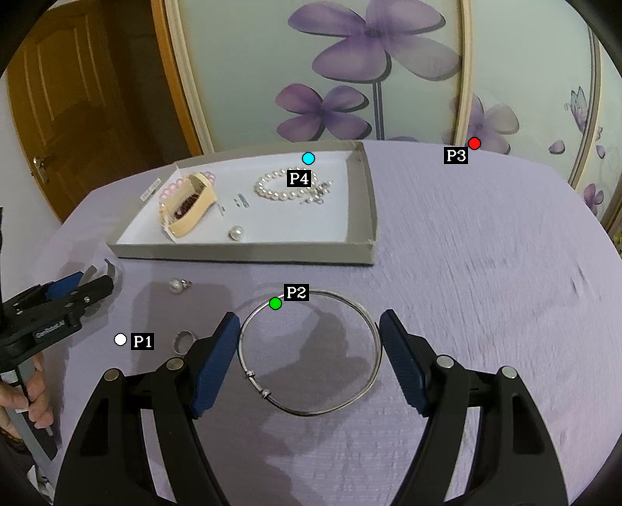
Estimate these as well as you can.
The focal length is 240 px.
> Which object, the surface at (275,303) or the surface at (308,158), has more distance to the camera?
surface at (308,158)
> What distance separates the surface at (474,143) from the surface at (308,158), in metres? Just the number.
0.70
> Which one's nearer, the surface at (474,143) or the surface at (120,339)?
surface at (120,339)
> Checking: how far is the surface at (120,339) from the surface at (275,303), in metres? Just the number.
0.15
